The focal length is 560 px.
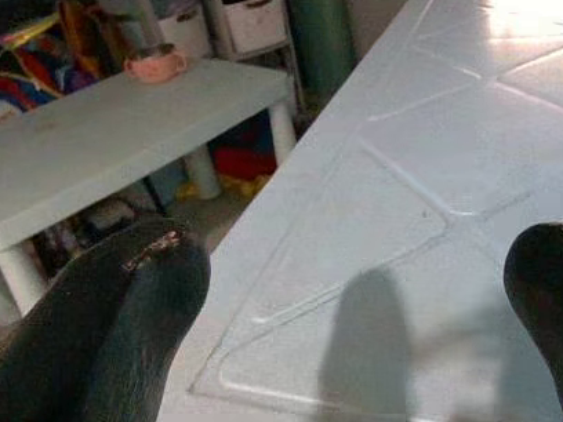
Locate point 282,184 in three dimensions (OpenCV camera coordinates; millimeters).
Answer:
(1, -13, 276)

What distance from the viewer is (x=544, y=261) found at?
8.8 centimetres

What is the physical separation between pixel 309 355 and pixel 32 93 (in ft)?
4.112

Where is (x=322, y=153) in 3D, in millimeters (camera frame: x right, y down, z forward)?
(22, -30, 298)

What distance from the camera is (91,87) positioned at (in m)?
1.304

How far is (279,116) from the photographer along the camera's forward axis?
1183mm

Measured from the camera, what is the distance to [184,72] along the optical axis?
126.8 cm

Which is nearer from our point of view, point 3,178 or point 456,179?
point 456,179

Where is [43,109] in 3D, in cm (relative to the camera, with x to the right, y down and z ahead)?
(-51.0, -21.8, 124.2)

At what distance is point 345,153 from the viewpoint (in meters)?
0.291

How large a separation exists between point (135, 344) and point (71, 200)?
913 mm

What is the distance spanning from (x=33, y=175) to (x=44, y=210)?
10.0cm

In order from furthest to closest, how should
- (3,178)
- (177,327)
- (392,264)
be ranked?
(3,178), (392,264), (177,327)

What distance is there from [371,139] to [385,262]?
0.113 metres

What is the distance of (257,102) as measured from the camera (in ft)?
3.693

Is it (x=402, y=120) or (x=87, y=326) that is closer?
(x=87, y=326)

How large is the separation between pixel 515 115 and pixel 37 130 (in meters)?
1.059

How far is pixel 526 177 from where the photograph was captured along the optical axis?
0.232 m

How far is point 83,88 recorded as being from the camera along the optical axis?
1.304 m

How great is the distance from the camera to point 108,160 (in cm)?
97.4

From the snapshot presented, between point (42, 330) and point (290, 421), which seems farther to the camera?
point (290, 421)

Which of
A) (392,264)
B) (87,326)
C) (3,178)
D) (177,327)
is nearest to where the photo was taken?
(87,326)

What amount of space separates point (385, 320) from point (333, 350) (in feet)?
0.066
